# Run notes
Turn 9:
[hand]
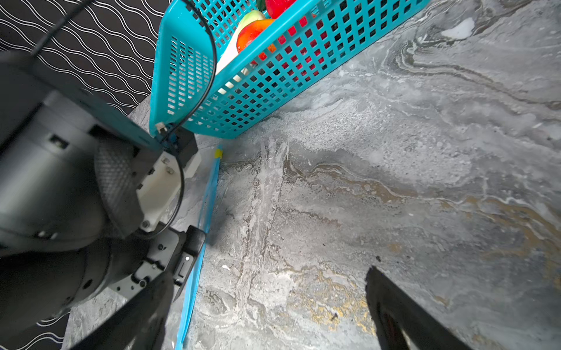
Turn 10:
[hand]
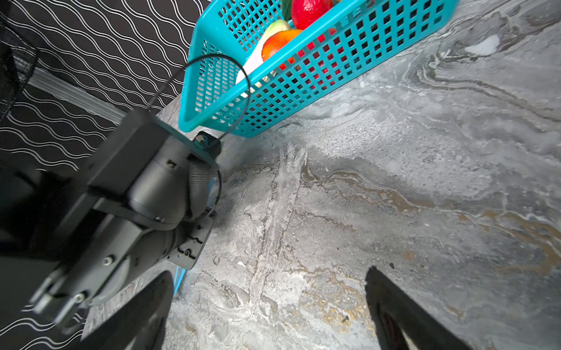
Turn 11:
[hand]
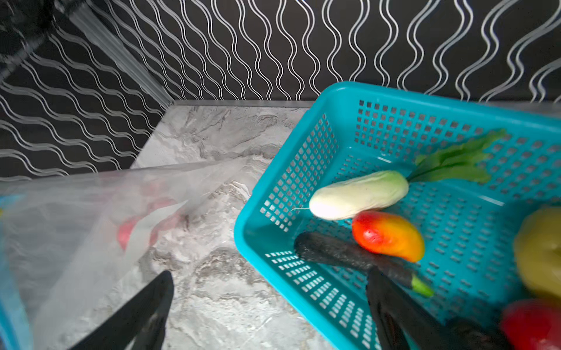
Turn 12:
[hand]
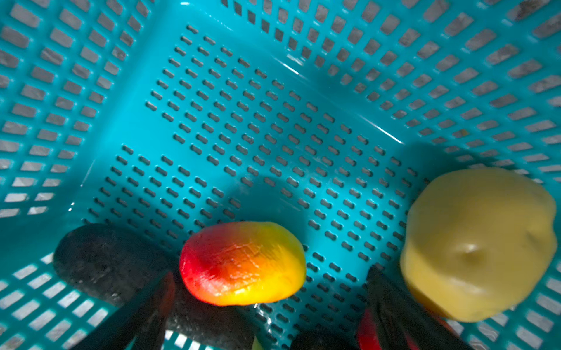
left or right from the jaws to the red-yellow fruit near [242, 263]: Left.
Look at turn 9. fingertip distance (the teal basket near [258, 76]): 172 mm.
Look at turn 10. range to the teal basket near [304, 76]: 222 mm.
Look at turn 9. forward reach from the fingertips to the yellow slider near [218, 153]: 226 mm.
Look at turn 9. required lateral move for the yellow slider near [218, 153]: Left.
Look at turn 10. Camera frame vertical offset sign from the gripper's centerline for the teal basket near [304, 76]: Up.
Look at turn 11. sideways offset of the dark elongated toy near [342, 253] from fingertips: Right: 94 mm.
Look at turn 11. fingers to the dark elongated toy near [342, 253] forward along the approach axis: 115 mm.
